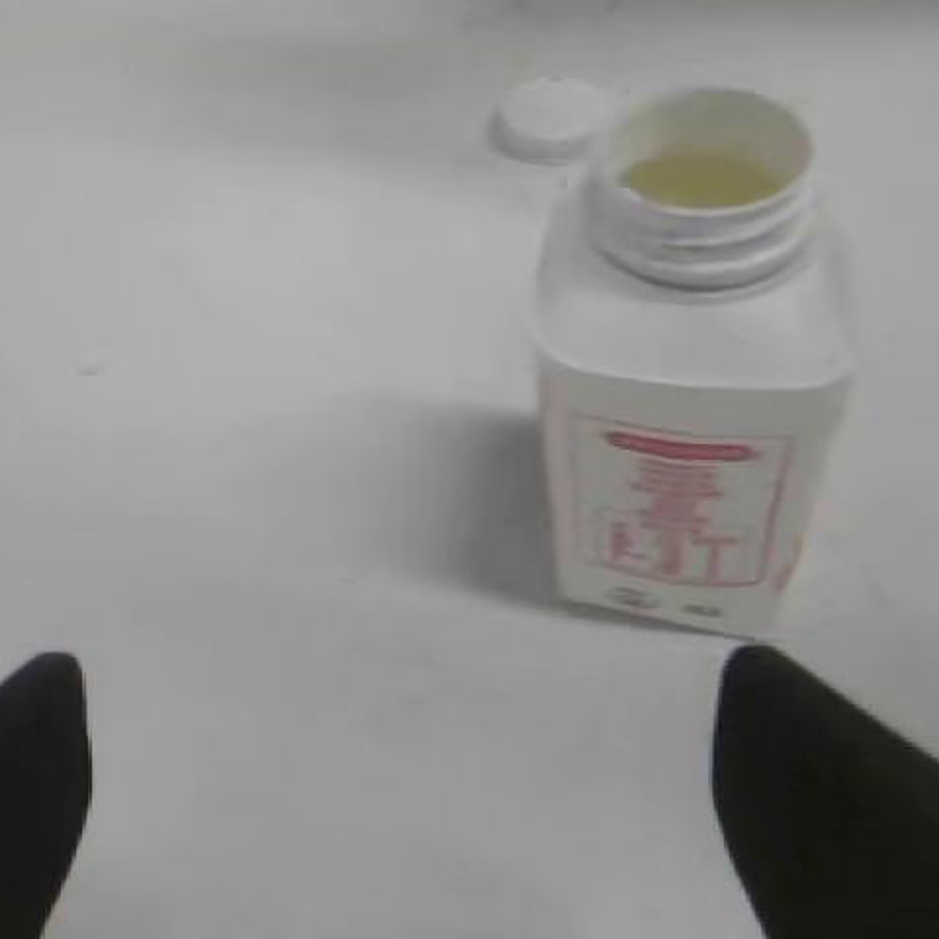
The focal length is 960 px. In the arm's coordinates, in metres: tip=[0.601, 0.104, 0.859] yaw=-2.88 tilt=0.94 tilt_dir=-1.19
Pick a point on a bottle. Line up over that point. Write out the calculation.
Bottle: at (695, 333)
Spot straight below the gripper: (469, 862)
Error right in the image ≈ 0.049 m
Error up in the image ≈ 0.072 m
Image right, in the arm's axes = (cos(yaw), sin(yaw)) = (cos(-2.88), sin(-2.88)) = (-0.966, -0.259)
Image up, in the arm's axes = (-sin(yaw), cos(yaw)) = (0.259, -0.966)
Move = error right × image right + error up × image up = 0.049 × (-0.966, -0.259) + 0.072 × (0.259, -0.966) = (-0.029, -0.082) m
Goal = tip + move = (0.601, 0.104) + (-0.029, -0.082) = (0.572, 0.022) m
Length of the move = √((-0.029)² + (-0.082)²) = 0.087 m
Lined up before the move (within 0.02 m)? 0.087 ≥ 0.02, so no
